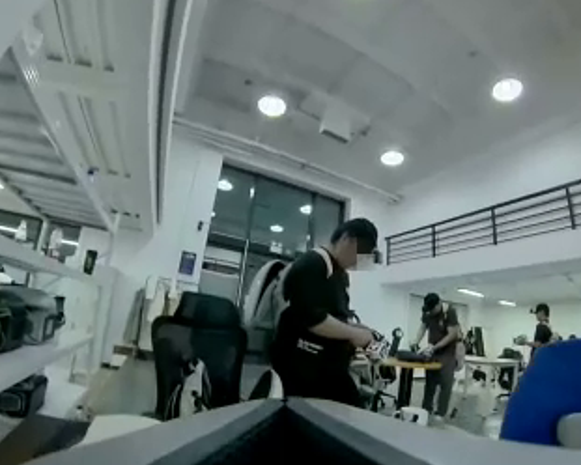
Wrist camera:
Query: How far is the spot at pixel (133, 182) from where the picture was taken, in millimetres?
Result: The spot at pixel (133, 182) sits about 3049 mm away.
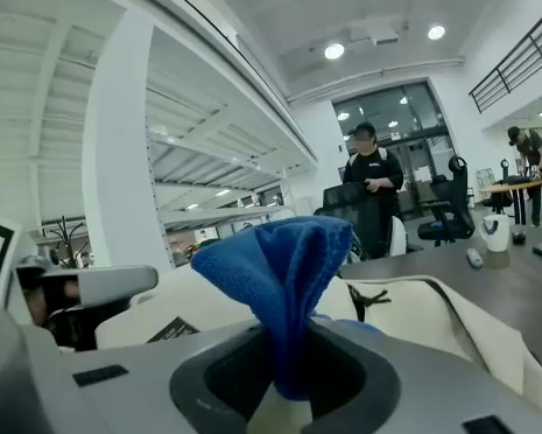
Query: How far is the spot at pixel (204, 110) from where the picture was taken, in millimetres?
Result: The spot at pixel (204, 110) sits about 2083 mm away.
